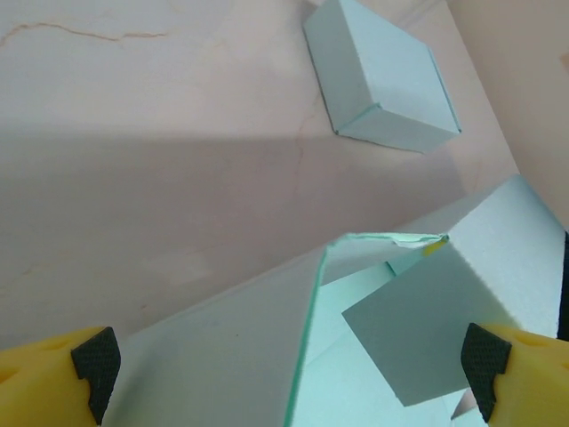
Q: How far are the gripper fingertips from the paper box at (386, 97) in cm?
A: 21.5
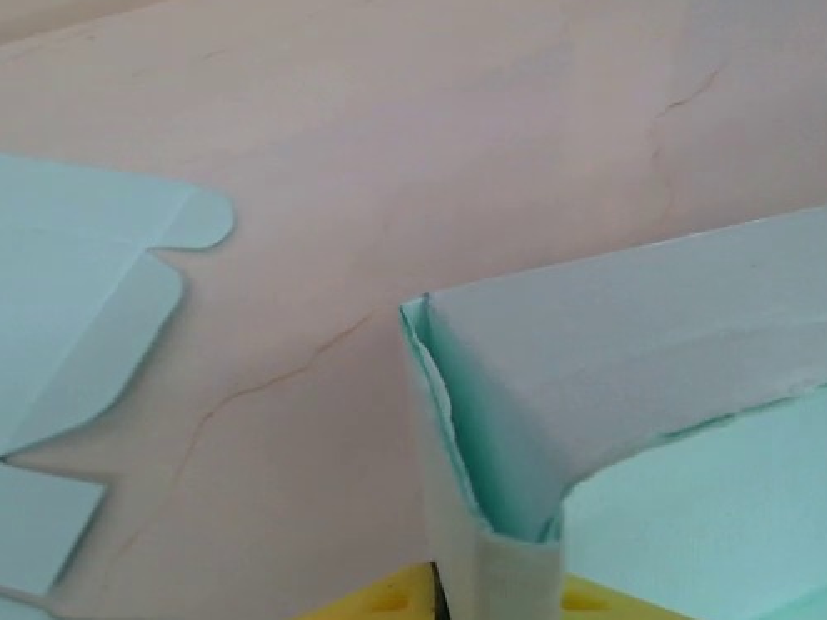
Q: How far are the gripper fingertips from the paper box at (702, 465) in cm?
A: 6.1
